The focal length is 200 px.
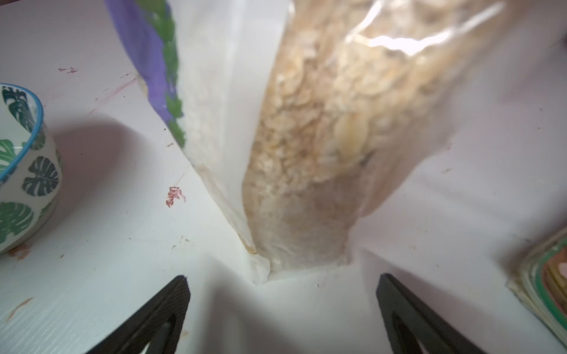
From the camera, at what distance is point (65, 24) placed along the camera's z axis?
30.1 centimetres

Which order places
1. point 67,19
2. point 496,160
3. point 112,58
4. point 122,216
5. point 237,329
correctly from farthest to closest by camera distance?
point 67,19
point 112,58
point 496,160
point 122,216
point 237,329

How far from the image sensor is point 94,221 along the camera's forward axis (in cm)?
13.1

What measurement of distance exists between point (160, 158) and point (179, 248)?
0.07 m

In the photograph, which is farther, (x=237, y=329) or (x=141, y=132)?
(x=141, y=132)

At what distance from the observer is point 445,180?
0.15 meters

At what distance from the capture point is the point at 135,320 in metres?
0.07

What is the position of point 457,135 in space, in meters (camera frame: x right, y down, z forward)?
(0.158, -0.032, 0.176)

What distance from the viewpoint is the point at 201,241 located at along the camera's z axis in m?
0.12

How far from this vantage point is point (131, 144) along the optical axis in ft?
0.56

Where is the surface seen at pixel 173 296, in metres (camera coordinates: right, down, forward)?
(-0.044, 0.048, 0.082)

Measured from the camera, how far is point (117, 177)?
150 mm

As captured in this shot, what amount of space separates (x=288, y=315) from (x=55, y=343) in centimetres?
11.6

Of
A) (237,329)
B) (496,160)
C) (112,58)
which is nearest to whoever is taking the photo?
(237,329)

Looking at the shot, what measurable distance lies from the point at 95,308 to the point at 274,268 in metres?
0.10

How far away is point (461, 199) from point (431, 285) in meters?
0.07

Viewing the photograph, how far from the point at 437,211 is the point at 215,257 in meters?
0.15

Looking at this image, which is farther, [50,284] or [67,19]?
[67,19]

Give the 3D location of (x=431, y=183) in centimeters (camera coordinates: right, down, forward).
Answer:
(11.4, 0.7, 14.9)

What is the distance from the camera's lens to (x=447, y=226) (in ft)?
0.43

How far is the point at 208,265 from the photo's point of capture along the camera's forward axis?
0.12 meters

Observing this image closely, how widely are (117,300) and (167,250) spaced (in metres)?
0.03

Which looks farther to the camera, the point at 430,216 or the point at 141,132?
the point at 141,132
